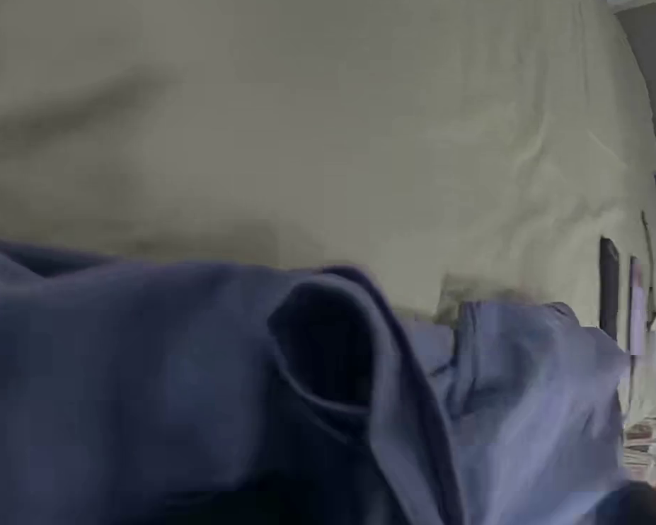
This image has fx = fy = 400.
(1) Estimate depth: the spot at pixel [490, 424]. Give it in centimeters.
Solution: 14 centimeters
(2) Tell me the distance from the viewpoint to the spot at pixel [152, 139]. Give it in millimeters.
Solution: 112 millimeters
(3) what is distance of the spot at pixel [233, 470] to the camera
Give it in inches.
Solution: 3 inches
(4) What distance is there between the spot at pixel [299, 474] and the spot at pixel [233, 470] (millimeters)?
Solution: 16 millimeters
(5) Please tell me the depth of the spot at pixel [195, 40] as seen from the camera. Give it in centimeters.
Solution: 12 centimeters
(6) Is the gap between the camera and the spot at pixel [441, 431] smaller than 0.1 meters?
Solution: Yes
